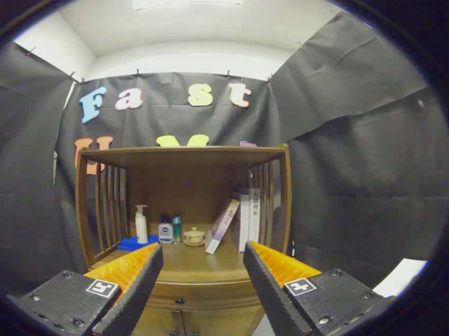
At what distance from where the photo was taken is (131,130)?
1035 millimetres

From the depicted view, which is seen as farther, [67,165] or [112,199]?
[67,165]

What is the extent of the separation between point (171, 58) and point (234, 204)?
1.577 metres

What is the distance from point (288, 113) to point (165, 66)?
112.8 centimetres

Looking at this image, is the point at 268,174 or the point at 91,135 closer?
the point at 268,174

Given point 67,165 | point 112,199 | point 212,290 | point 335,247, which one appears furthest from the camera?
point 67,165

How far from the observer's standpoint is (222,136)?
3.775 feet

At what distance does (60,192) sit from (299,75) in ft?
6.444

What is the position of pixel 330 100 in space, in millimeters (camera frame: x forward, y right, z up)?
(732, 605, 431)

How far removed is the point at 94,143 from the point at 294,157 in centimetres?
141.4

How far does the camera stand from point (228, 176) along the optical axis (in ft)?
2.421

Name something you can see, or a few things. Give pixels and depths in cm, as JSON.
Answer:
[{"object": "cabinet", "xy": [186, 215], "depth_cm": 69.1}]

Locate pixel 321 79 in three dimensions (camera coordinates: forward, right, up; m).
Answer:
(0.765, 0.607, 0.618)

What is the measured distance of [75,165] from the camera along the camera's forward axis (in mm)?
888

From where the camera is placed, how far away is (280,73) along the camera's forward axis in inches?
45.66

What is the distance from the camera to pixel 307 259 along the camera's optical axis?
2.695 feet

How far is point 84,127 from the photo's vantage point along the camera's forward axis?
0.942 meters

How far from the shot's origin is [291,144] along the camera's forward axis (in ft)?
3.726
